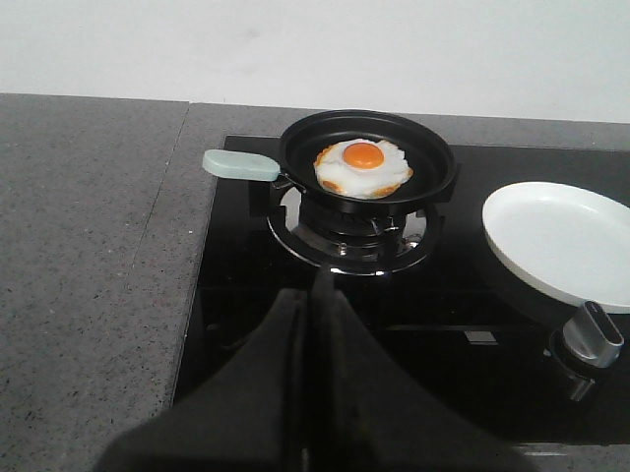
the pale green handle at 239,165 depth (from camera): 37 cm.
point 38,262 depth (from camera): 43 cm.
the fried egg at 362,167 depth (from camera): 45 cm.
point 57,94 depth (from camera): 68 cm.
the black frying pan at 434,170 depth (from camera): 45 cm.
